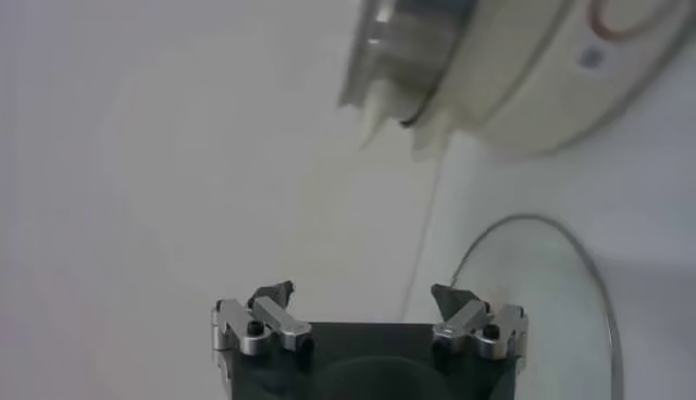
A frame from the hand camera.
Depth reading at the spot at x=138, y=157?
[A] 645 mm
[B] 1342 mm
A
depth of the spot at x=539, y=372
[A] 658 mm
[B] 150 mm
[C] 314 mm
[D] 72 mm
C
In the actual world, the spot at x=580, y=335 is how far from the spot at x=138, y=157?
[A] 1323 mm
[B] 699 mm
B
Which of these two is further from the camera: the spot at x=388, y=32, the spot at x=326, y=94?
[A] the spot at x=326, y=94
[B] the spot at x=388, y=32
A
